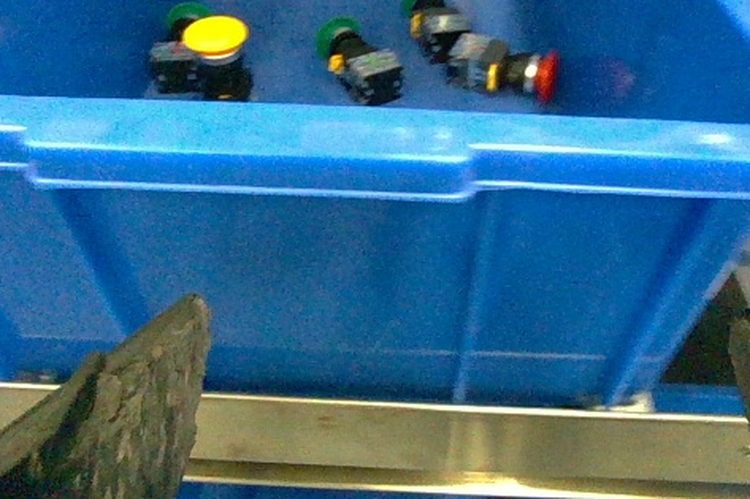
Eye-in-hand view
Input: To reach the yellow button near <216, 34> from the image centre, should the gripper move away from or towards the image's right edge?
A: away from B: towards
Output: A
Input: Consider two statements: the yellow button near <216, 34> is to the right of the red button near <543, 76>, and the yellow button near <216, 34> is to the left of the red button near <543, 76>. Which statement fails, the second claim or the first claim?
A: the second claim B: the first claim
Output: B
